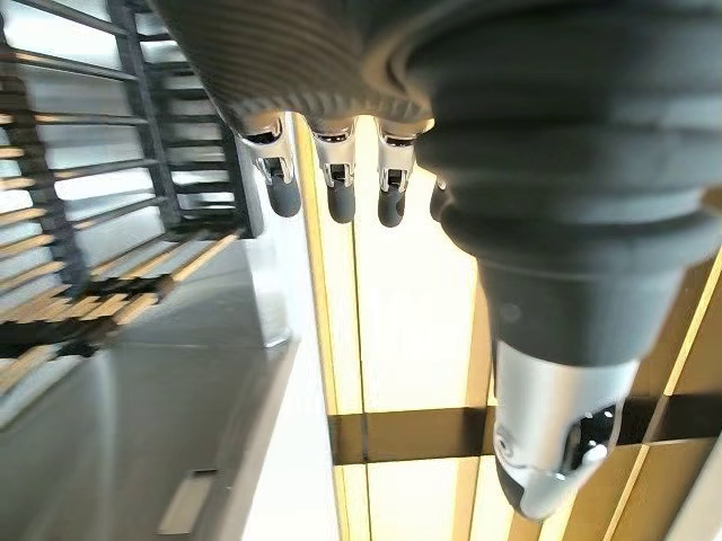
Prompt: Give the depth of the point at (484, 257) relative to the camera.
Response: About 0.062 metres from the camera.

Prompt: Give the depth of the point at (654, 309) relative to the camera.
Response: About 0.057 metres from the camera.

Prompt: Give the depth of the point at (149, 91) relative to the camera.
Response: About 0.325 metres from the camera.

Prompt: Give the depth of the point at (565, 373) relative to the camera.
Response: About 0.063 metres from the camera.

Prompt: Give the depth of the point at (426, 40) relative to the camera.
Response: About 0.052 metres from the camera.

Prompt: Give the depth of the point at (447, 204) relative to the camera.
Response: About 0.068 metres from the camera.

